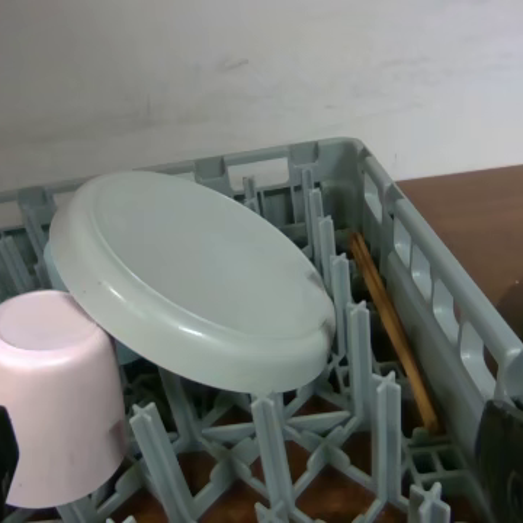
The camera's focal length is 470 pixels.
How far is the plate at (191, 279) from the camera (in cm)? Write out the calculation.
Real size ≈ 16.7 cm
Opposite edges: (57, 213), (329, 349)
Size in pixels = √((329 − 57)² + (349 − 213)²) = 304 px
Depth = focal length × real size / size in pixels = 470 × 16.7 / 304 = 25.8 cm
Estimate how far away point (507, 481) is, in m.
0.084
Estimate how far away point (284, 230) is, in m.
0.482
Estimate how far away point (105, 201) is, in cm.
26.5
